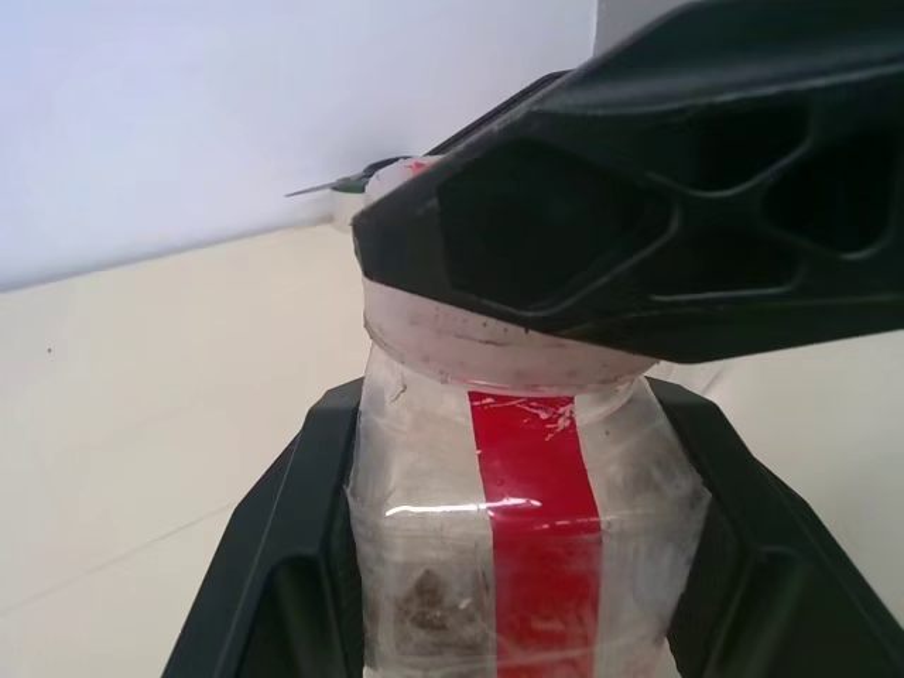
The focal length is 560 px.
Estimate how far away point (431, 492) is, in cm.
6.0
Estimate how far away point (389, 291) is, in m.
0.059
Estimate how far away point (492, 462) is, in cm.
6.1
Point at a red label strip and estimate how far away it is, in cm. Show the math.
Location: (544, 516)
Edges: (493, 538), (599, 527)
Span in the image = √((599 - 493)² + (538 - 527)²) = 107 px
Actual span ≈ 1.1 cm
Distance from the camera = focal length × actual span / span in the image = 560 × 1.1 / 107 = 5.8 cm
